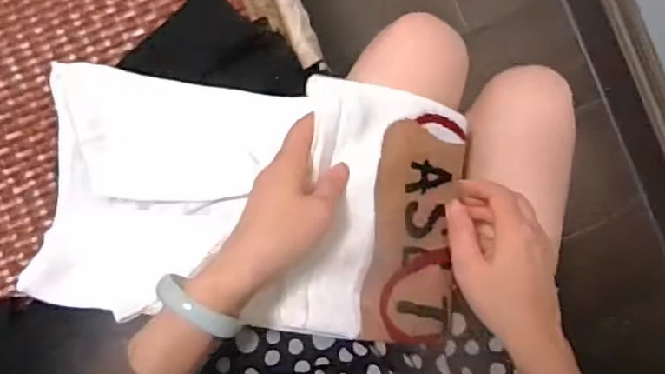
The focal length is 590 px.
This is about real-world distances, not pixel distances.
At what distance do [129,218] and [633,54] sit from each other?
85.5cm

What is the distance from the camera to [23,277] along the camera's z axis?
18.57 inches

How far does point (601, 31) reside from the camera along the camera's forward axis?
1.006m

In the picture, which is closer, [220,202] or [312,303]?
[312,303]

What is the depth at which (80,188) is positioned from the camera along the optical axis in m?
0.492

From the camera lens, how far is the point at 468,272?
0.425m

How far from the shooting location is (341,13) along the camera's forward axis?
1.080 m

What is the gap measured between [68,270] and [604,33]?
35.81 inches

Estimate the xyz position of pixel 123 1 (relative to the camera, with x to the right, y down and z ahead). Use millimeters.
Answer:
(-178, -158, 506)

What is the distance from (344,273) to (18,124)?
11.92 inches

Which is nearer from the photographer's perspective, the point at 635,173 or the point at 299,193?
the point at 299,193

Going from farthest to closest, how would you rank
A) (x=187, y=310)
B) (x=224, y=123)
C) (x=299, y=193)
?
(x=224, y=123) → (x=299, y=193) → (x=187, y=310)

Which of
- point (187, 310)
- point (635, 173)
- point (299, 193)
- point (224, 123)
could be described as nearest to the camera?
point (187, 310)

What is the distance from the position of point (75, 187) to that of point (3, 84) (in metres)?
0.106

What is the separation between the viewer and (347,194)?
450mm

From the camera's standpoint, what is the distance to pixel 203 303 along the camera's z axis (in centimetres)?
37.3

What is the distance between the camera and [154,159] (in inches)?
19.30

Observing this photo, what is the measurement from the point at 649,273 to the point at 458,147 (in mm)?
775

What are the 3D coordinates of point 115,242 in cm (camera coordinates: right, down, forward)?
(-17.7, 4.5, 48.4)

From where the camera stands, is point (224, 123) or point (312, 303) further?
point (224, 123)

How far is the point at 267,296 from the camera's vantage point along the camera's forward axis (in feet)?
1.436

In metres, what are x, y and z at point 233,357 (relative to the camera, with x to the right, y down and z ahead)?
(-0.076, 0.130, 0.454)

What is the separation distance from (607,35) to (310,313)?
2.677ft
